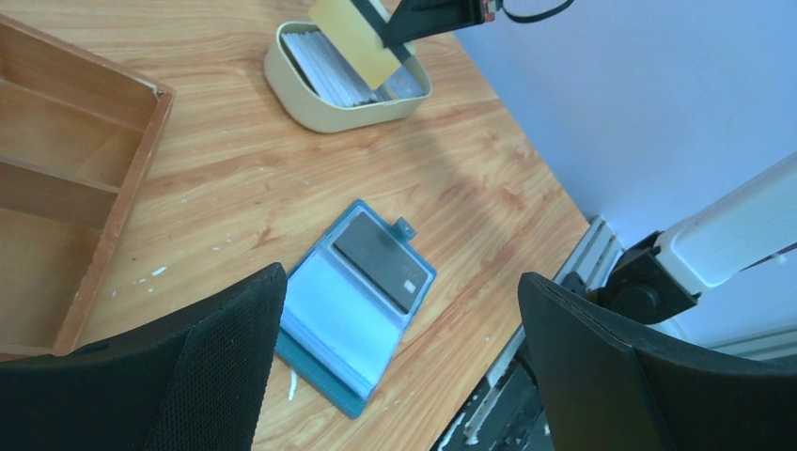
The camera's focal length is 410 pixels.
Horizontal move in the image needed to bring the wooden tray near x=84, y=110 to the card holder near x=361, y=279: right.
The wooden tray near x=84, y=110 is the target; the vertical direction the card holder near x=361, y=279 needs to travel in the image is up.
